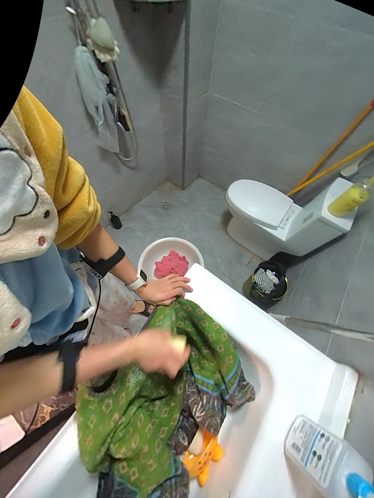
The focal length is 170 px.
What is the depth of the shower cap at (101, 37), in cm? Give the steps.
Edge pixels: (91, 18), (112, 61)
Real size ≈ 21.3 cm
Apparent size = √((112 − 91)² + (61 − 18)²) = 48 px
Depth = focal length × real size / apparent size = 170 × 21.3 / 48 = 75.4 cm
